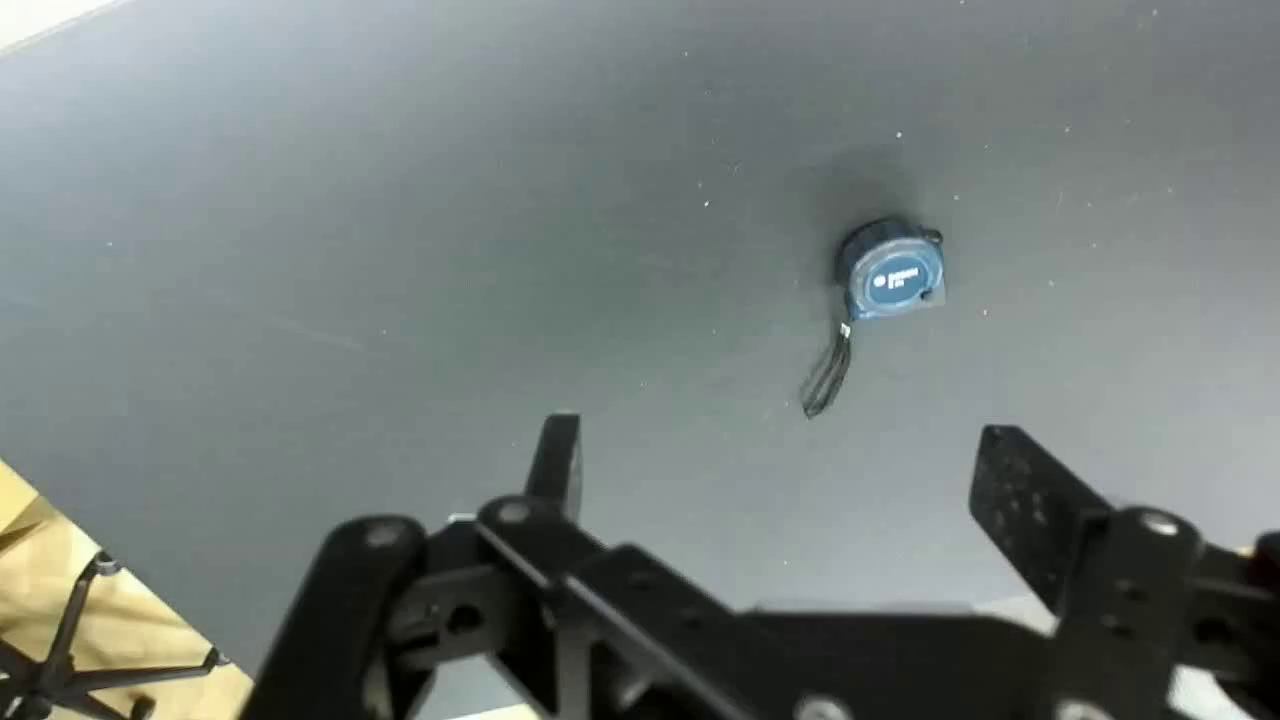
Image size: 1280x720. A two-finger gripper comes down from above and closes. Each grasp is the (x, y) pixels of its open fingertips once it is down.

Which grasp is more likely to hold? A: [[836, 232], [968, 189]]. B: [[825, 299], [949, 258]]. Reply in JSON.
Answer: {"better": "B", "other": "slips"}

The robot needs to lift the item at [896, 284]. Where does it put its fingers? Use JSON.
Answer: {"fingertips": [[825, 269], [945, 233]]}

